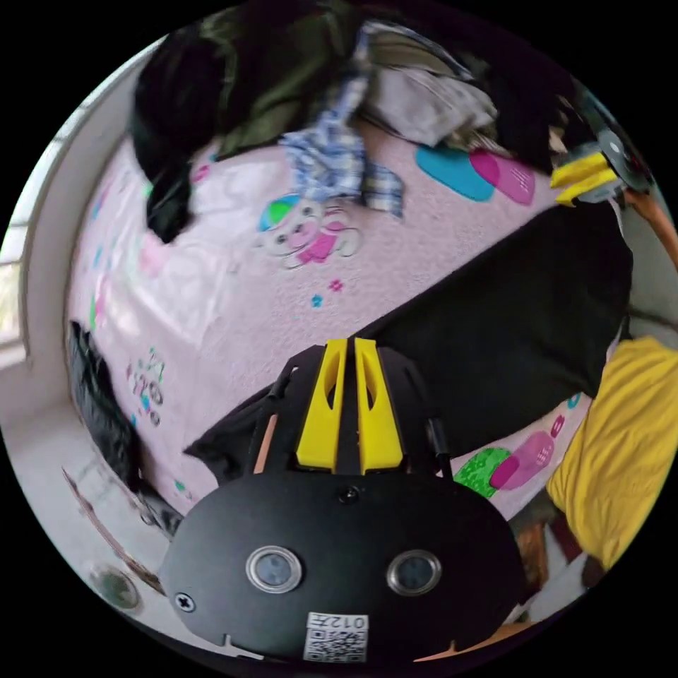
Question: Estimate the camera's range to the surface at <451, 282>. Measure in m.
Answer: 0.221 m

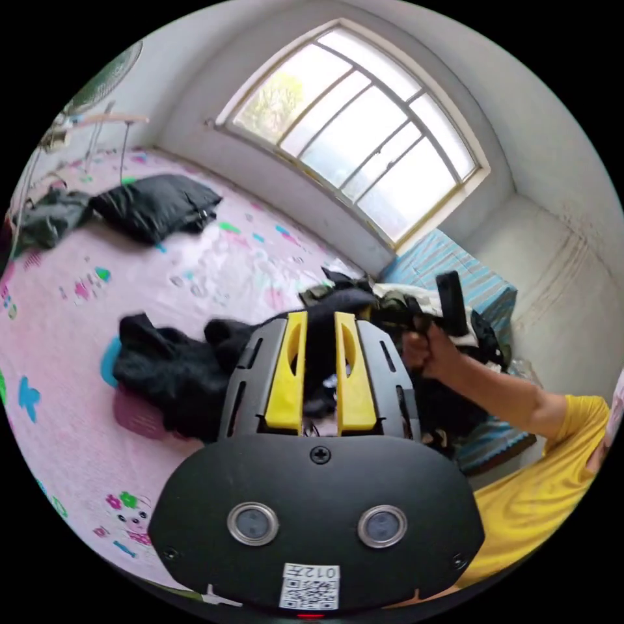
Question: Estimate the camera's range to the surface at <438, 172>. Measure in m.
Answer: 1.757 m

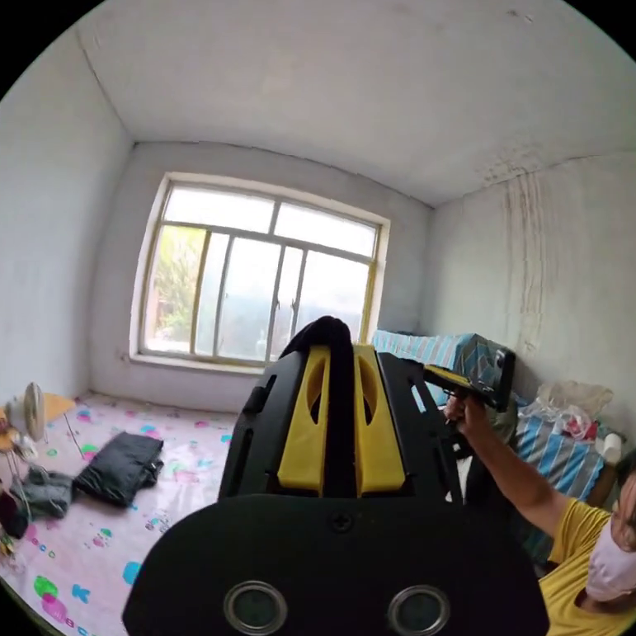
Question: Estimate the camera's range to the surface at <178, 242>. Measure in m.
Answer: 2.525 m

